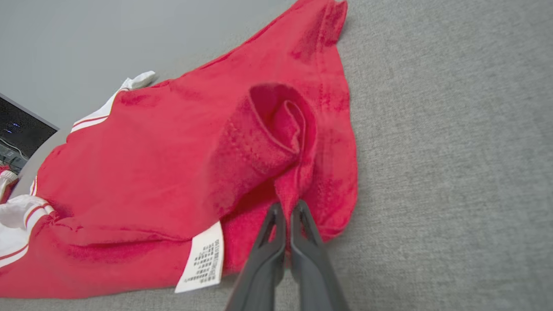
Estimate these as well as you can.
Operator: What distance separates point (134, 8) from the camera?
(1) 0.611 metres
(2) 2.199 metres
(3) 1.159 metres
Robot: 1
Operator: Is the separation between point (44, 272) and the camera under 0.39 metres?
(1) No
(2) Yes
Robot: 2
Operator: How far off is point (398, 302) from whoever took this picture?
(1) 0.165 metres
(2) 0.085 metres
Robot: 2
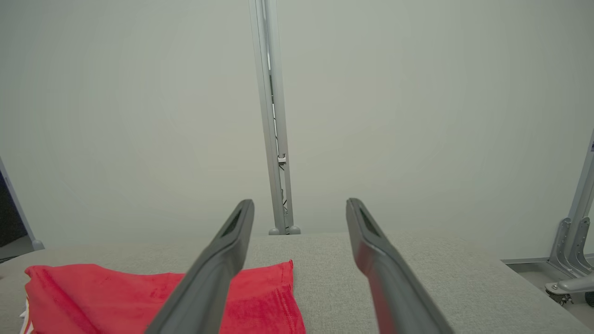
Operator: What distance separates point (456, 115) from the camera?
(1) 0.394 metres
(2) 0.651 metres
(3) 1.075 metres
(4) 1.775 metres
Robot: 2
Operator: Is the separation between point (268, 265) and the camera under 0.2 metres?
(1) No
(2) Yes
Robot: 1
Operator: How far off is point (261, 276) from whoever took this picture?
(1) 0.941 metres
(2) 1.587 metres
(3) 0.330 metres
(4) 0.558 metres
Robot: 3
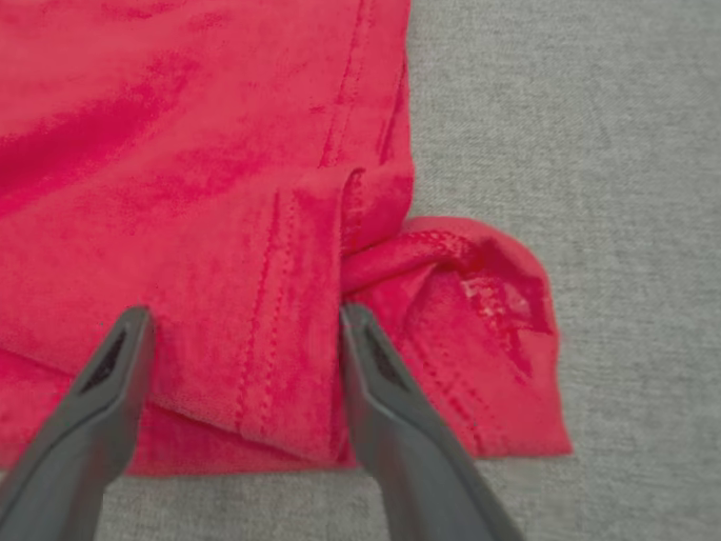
Operator: What distance separates point (67, 118) from the camera?
(1) 0.064 metres
(2) 0.137 metres
Robot: 2
Operator: Is the separation between point (400, 454) and the camera under 0.06 metres?
(1) Yes
(2) No
Robot: 2
Operator: How far off is point (169, 31) from whoever took this picture?
(1) 0.339 metres
(2) 0.118 metres
(3) 0.238 metres
(4) 0.168 metres
Robot: 4
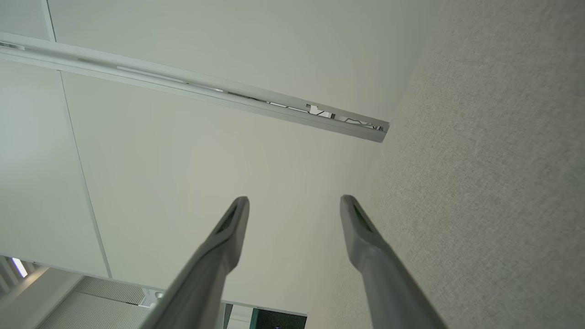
Operator: What distance separates point (255, 253) from the camera?
(1) 0.896 metres
(2) 1.298 metres
Robot: 1
Operator: Is the separation between point (506, 283) and the camera under 0.05 metres?
(1) No
(2) Yes
Robot: 1
Operator: How far off is point (78, 265) from whoever took this picture?
(1) 0.496 metres
(2) 0.950 metres
Robot: 2
